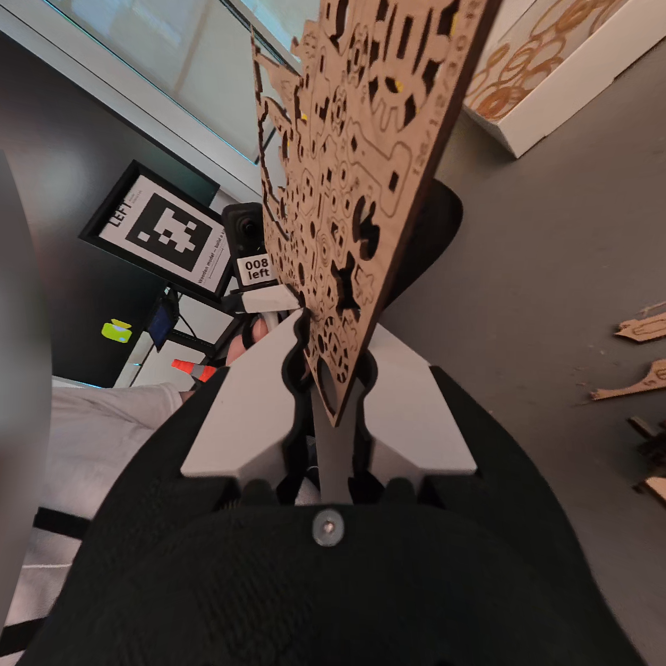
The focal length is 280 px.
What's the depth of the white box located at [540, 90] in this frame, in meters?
0.174 metres.
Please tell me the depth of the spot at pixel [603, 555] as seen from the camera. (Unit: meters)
0.100 metres.
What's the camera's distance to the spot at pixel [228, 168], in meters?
2.396 metres.
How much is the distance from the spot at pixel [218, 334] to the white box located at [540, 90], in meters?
3.189 metres.
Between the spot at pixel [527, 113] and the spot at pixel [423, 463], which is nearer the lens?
The spot at pixel [423, 463].
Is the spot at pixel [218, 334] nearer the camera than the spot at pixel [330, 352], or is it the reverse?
The spot at pixel [330, 352].
